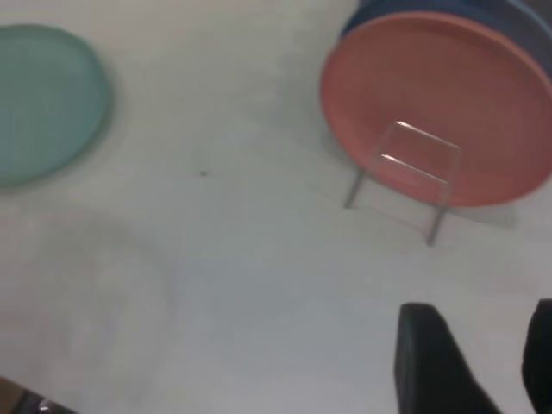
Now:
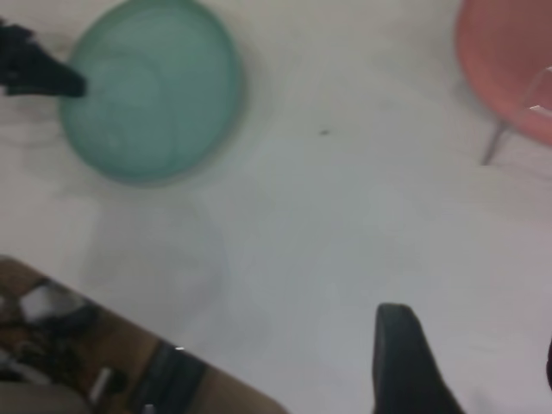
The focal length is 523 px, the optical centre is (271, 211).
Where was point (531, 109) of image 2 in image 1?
[386, 157]
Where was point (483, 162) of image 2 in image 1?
[346, 205]
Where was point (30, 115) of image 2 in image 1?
out of view
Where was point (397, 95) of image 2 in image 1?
[271, 142]
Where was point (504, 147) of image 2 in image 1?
[363, 192]
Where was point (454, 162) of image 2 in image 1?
[322, 204]
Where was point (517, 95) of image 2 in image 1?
[373, 146]
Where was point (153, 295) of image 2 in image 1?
[15, 340]
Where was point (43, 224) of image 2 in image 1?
out of view
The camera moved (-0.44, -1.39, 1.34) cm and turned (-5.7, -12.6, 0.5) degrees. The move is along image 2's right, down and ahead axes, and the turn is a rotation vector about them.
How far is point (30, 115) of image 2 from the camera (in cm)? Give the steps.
Same point in image 1: out of view, so can't triangulate
Depth by eye: about 60.6 cm
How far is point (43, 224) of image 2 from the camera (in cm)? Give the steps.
Same point in image 1: out of view, so can't triangulate
Depth by eye: about 55.1 cm
